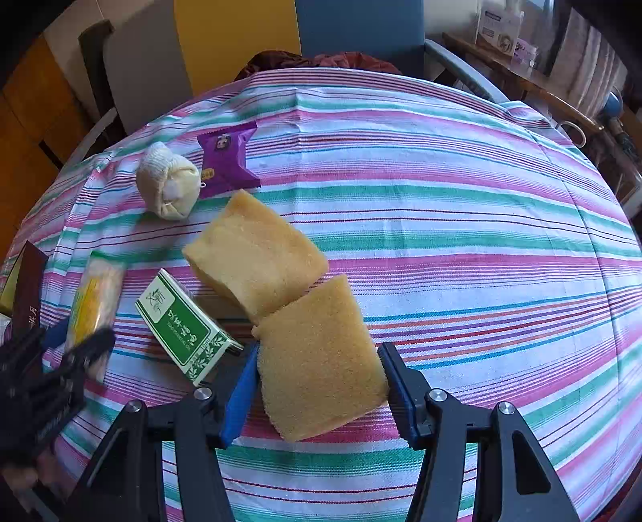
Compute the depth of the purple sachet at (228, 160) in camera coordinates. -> 16.8 cm
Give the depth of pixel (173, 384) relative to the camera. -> 13.0 cm
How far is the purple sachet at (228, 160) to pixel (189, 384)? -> 16.4 cm
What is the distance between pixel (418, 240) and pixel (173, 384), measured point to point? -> 18.9 cm
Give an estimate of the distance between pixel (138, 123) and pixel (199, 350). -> 105.1 cm
